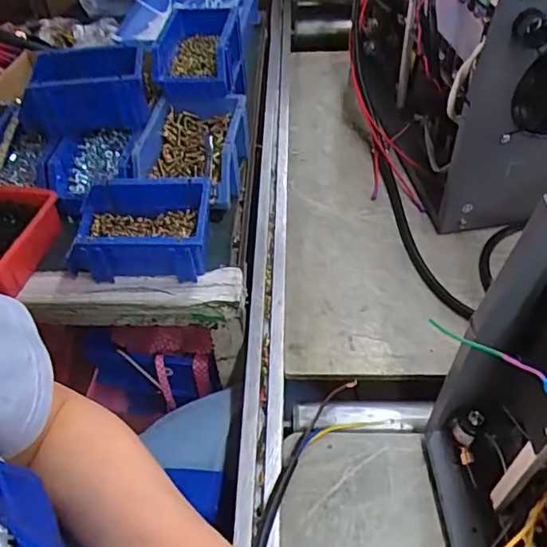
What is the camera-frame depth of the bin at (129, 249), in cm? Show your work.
Edges: (77, 230), (207, 230)
Actual size parallel to the image plane ~ 15.2 cm
Apparent size = 207 - 77 = 130 px
Focal length ~ 550 px
Depth = focal length * actual size / apparent size = 550 * 15.2 / 130 = 64.3 cm
